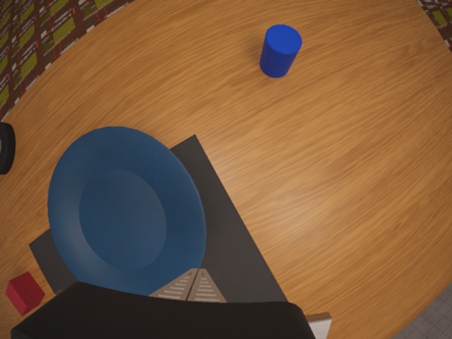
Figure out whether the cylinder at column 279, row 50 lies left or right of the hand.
Right
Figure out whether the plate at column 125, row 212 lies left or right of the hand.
Left
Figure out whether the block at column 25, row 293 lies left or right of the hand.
Left
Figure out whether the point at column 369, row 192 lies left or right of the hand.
Right
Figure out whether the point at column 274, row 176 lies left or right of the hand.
Right
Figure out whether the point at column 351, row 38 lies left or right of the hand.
Right
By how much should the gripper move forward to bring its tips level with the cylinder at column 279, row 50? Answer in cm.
2.9 centimetres
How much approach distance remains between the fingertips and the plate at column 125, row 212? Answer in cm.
8.2 centimetres
